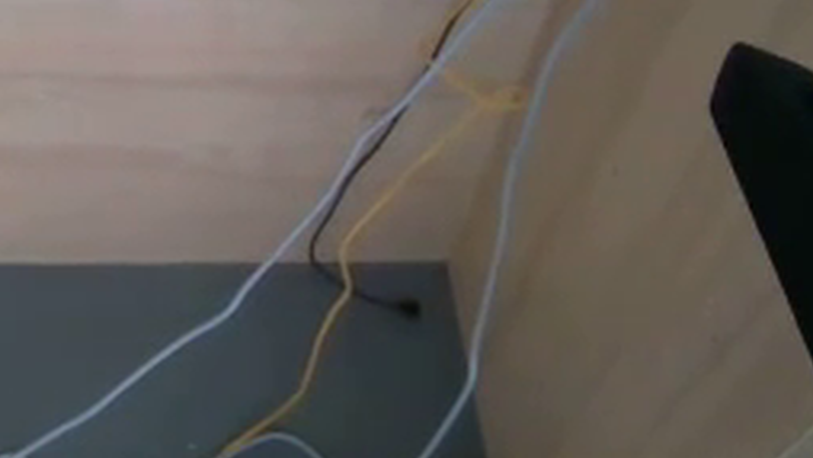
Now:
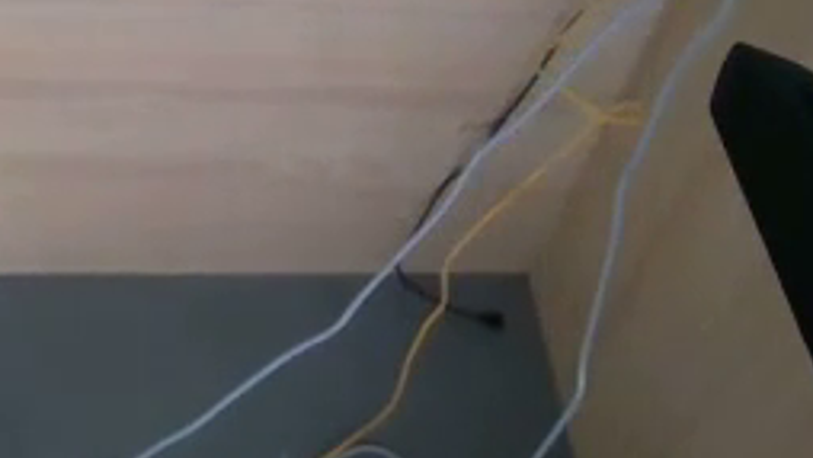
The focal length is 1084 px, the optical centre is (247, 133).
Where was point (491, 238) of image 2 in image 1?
[388, 226]
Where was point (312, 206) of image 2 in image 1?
[220, 194]
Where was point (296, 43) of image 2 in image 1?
[187, 29]
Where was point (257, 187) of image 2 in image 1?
[164, 174]
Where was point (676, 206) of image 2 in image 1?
[564, 190]
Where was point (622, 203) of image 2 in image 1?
[520, 188]
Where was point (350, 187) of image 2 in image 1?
[257, 174]
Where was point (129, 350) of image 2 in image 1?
[41, 338]
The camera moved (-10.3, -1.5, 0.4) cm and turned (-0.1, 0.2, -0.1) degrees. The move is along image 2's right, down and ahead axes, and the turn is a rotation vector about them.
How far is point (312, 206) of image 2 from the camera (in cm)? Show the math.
Same point in image 1: (220, 194)
Lens distortion: small
With the camera's turn undone = (220, 194) rotated by (0.1, -0.2, 0.1) degrees = (216, 192)
Disparity in x = 216 - 312 = -96 px
Pixels from centre = 216 - 247 = -31 px
Depth = (focal length * move right - pixels from centre * move ahead) / disparity = (1084 * (-10.3) - (-31) * 0.4) / (-96) = (-11165.2 - (-12.4)) / (-96) = -11152.8 / (-96) = 116.2 cm
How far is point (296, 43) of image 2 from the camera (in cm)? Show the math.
Same point in image 1: (187, 29)
Lens distortion: small
With the camera's turn undone = (187, 29) rotated by (0.1, -0.2, 0.1) degrees = (183, 27)
Disparity in x = 183 - 296 = -113 px
Pixels from centre = 183 - 247 = -64 px
Depth = (focal length * move right - pixels from centre * move ahead) / disparity = (1084 * (-10.3) - (-64) * 0.4) / (-113) = (-11165.2 - (-25.6)) / (-113) = -11139.6 / (-113) = 98.6 cm
